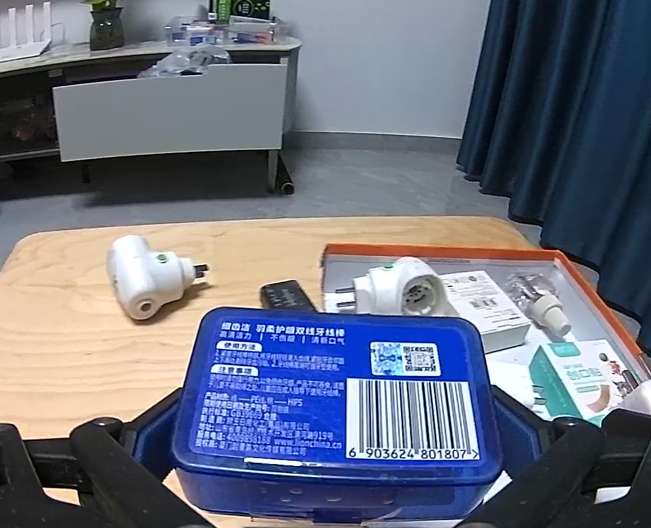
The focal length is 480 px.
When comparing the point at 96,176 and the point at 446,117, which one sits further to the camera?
the point at 446,117

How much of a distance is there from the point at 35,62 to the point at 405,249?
1.183 metres

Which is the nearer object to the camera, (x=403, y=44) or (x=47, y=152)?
(x=47, y=152)

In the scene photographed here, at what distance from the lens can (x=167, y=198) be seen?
130.8 cm

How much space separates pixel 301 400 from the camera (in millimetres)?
120

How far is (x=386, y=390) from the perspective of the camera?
0.405ft

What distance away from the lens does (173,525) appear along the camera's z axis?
62 mm

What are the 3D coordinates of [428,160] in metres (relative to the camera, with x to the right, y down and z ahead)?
(0.376, -0.384, 1.734)

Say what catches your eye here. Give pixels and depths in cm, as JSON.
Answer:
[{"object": "glossy translucent blue plastic box", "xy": [338, 405], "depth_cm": 11.9}]

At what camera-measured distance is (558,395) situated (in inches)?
11.35

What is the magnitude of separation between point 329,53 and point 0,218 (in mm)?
1149

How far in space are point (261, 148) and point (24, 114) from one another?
2.259 ft

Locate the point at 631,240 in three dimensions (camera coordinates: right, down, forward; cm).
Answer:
(73.4, -6.5, 99.9)

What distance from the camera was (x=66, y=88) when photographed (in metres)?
0.974

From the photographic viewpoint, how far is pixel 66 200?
1.257 meters

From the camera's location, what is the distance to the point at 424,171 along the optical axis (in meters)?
1.642

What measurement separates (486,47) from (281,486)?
1624 mm

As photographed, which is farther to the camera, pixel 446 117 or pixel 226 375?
pixel 446 117
